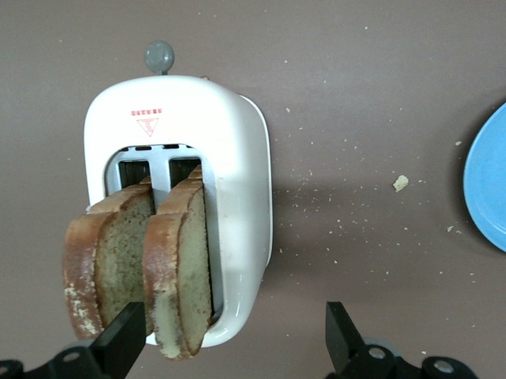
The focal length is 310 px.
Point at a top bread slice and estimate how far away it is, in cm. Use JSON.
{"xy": [176, 257], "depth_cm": 16.6}
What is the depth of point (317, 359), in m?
0.42
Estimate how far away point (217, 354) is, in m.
0.44
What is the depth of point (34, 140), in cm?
41.5
